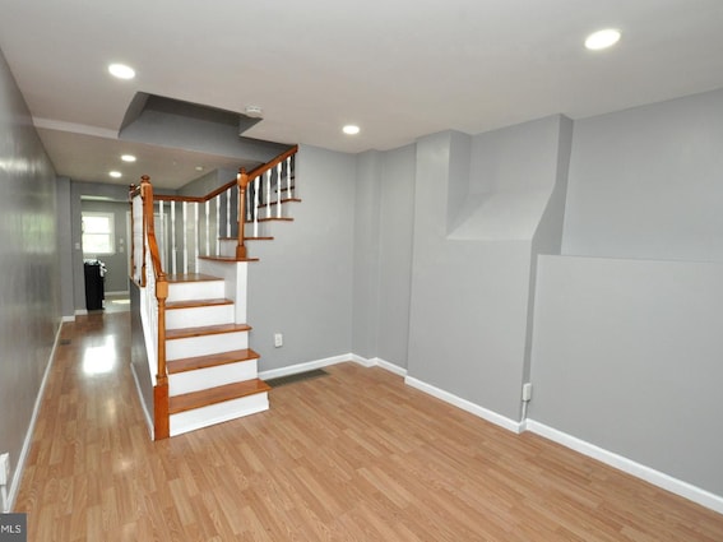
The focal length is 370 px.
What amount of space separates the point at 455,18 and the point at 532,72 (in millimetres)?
775

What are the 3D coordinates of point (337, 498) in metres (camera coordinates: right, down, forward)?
(-0.14, 1.30, 2.10)

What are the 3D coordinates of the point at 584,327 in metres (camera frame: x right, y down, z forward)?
(1.60, 0.41, 2.72)

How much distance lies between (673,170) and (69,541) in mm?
4067

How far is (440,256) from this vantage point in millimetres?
3471

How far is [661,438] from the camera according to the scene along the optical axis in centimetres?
238

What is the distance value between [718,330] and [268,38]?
9.71 ft

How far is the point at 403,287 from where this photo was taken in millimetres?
4007

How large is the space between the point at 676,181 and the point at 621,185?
303 mm

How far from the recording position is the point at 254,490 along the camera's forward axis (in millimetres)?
2114

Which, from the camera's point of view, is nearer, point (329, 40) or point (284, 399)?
point (329, 40)

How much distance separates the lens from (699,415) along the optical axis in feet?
7.38

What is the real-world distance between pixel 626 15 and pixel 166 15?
2044mm

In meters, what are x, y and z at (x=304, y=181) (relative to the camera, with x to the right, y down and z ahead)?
(-0.62, -0.95, 3.90)

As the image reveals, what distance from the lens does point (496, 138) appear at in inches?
130

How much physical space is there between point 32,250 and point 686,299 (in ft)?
15.5

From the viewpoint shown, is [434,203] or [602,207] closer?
[602,207]

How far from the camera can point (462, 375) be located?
3306 mm

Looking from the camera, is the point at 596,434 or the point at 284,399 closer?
the point at 596,434

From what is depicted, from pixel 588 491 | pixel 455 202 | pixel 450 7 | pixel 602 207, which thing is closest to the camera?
pixel 450 7

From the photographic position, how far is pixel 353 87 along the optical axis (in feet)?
7.94

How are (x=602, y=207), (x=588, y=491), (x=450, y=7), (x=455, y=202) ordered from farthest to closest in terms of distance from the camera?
(x=455, y=202)
(x=602, y=207)
(x=588, y=491)
(x=450, y=7)

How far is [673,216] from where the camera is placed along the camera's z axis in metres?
2.56
